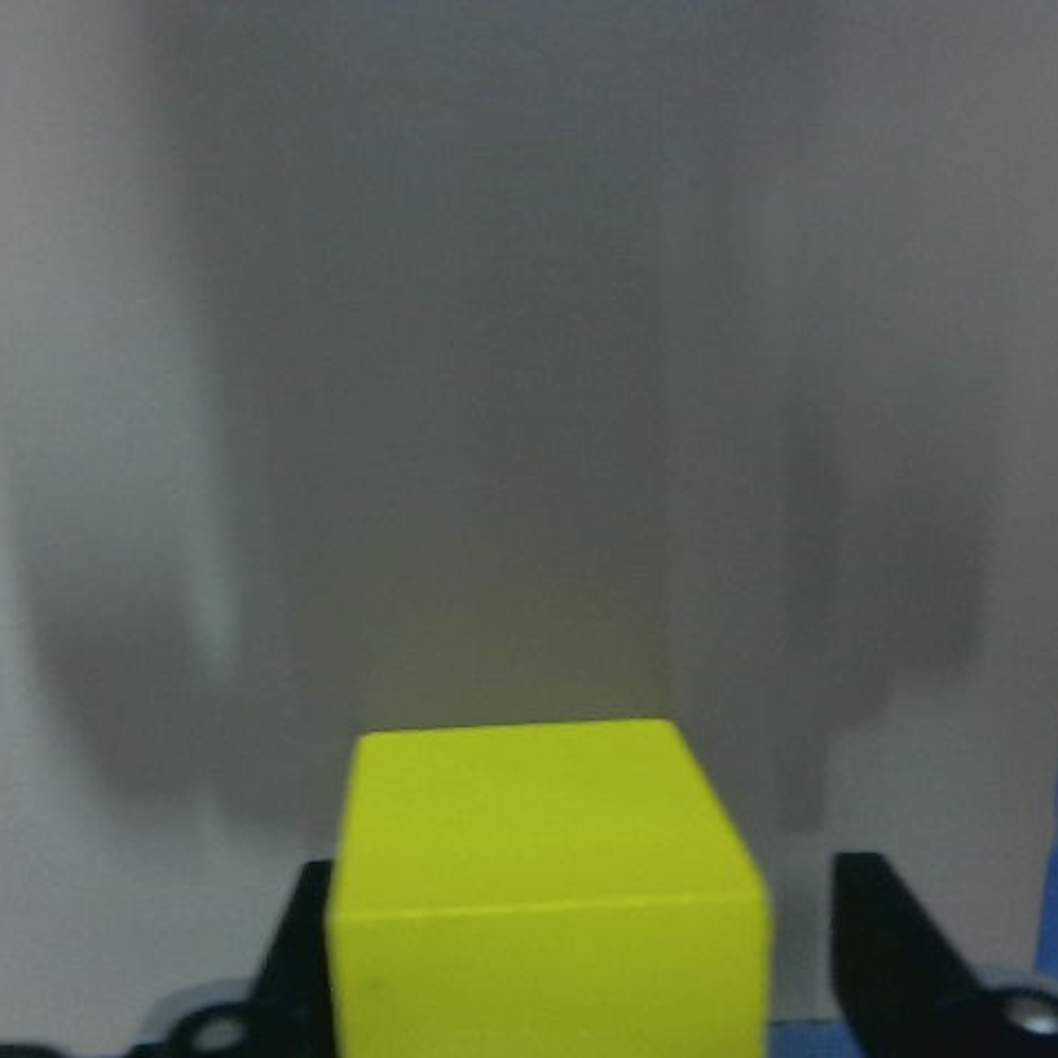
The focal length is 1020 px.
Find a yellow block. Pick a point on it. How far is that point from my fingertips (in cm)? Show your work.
Where the fingertips would meet: at (592, 899), depth: about 16.0 cm
Yellow block: at (547, 882), depth: about 11.6 cm
Forward = object depth - fingertip depth = 11.6 - 16.0 = -4.4 cm
Right of the fingertips: about -0.8 cm
Down from the fingertips: about -1.8 cm
Total distance = sqrt(forward^2 + right^2 + down^2) = sqrt((-4.4)^2 + (-0.8)^2 + (-1.8)^2) = 4.8 cm
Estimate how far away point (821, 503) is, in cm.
15.8
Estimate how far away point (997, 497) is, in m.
0.160
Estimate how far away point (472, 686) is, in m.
0.161
